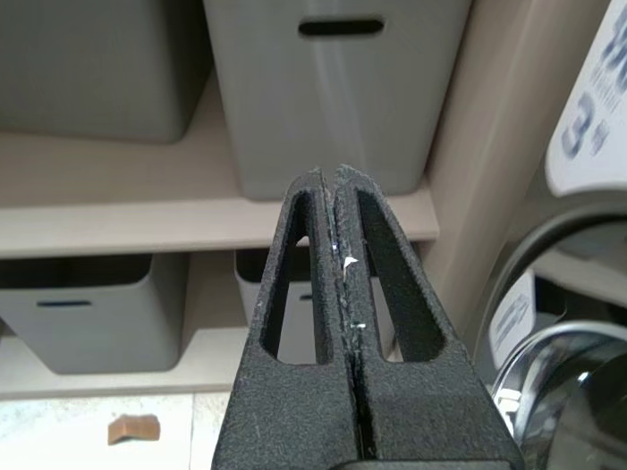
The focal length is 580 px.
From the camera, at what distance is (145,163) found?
0.77 m

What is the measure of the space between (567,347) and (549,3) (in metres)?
0.24

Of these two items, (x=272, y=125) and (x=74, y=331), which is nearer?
(x=272, y=125)

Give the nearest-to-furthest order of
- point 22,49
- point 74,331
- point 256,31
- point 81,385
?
point 256,31 < point 22,49 < point 74,331 < point 81,385

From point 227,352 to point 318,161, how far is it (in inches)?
19.93

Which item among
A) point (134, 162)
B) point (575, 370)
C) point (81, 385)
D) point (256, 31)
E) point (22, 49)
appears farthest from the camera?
point (81, 385)

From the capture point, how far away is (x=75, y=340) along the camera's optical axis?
2.950 ft

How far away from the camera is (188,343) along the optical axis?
41.62 inches

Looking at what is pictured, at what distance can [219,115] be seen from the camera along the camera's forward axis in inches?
32.58

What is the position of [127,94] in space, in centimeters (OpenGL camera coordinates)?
(-23.9, 18.1, -72.2)

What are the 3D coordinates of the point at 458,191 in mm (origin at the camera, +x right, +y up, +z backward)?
(151, 46, -612)

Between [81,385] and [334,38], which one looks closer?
[334,38]

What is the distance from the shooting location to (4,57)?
68.7 cm

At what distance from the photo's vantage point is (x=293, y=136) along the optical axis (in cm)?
63.4

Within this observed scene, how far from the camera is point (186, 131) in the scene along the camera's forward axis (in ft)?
2.64

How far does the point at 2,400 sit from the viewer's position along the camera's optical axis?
1.02 meters

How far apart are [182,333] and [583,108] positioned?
2.812 feet

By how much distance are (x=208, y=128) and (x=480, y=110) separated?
1.368 feet

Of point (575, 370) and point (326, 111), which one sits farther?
point (326, 111)

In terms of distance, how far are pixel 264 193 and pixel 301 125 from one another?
0.13 metres

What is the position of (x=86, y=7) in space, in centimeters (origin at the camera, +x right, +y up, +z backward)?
(-25.4, 25.4, -62.0)

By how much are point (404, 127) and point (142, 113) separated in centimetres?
34.8

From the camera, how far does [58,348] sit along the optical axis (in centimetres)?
91.9
